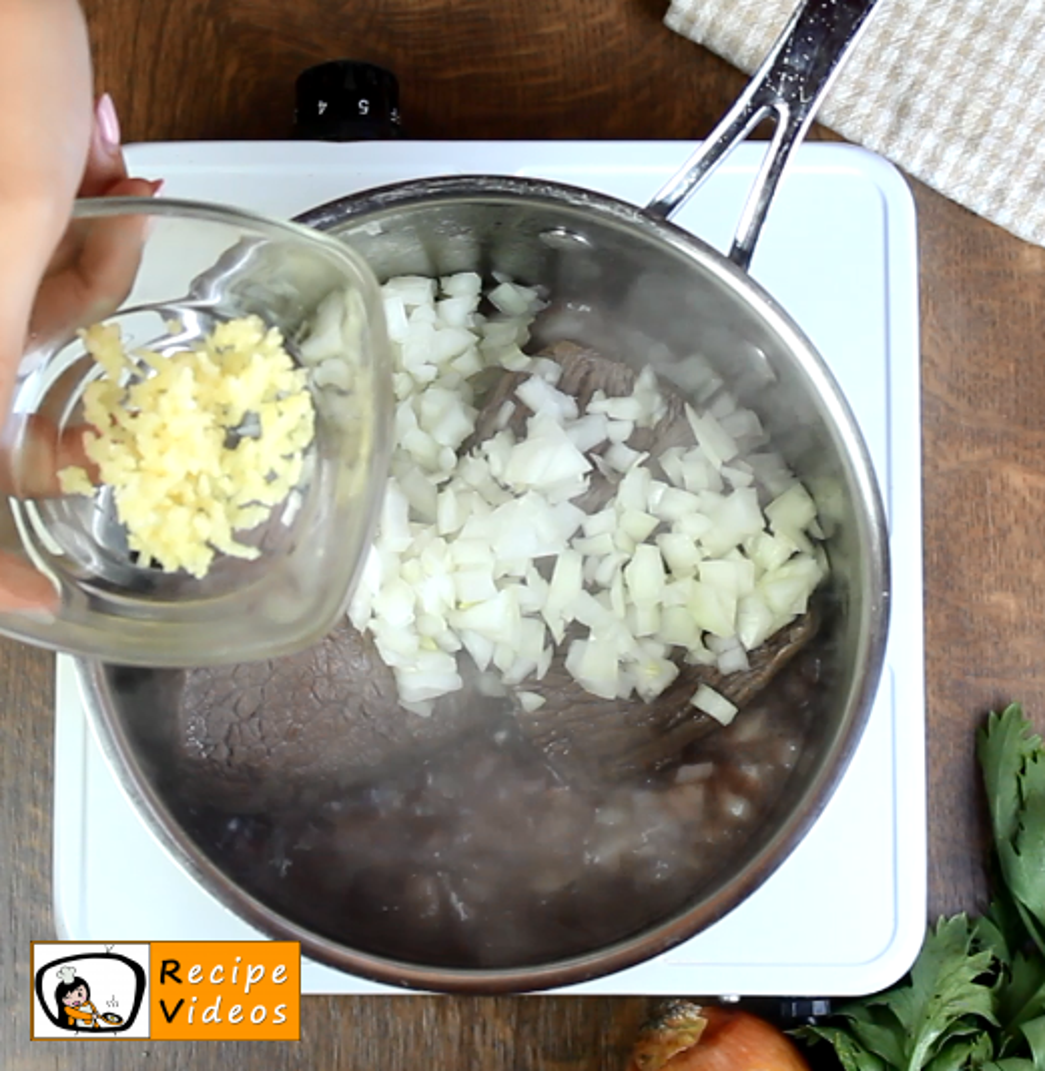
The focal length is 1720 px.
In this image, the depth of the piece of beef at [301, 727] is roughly 49.0 cm.
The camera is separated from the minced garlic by 39.8 cm.
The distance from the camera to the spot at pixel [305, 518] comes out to 42.4 cm.
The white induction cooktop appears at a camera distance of 52.2 cm.
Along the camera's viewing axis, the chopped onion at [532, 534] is 48.8 cm out.
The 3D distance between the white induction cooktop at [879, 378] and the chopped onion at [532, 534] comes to 12.0 cm.
